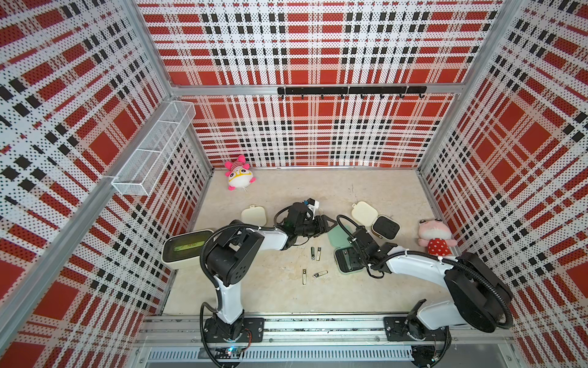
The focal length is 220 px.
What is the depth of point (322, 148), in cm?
120.8
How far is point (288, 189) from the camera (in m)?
1.14
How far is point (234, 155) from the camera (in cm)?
121.8
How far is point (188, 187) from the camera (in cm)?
107.6
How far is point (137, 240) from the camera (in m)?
0.75
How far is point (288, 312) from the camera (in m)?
0.80
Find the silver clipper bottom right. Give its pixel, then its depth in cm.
(319, 274), 86.5 cm
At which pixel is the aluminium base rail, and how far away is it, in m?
(305, 340), 0.742 m
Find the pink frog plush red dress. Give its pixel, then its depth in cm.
(435, 235), 91.9 cm
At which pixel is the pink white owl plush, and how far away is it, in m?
(239, 174), 1.104 m
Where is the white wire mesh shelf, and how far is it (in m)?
(139, 174), 0.698 m
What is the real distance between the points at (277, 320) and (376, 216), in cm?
58.8
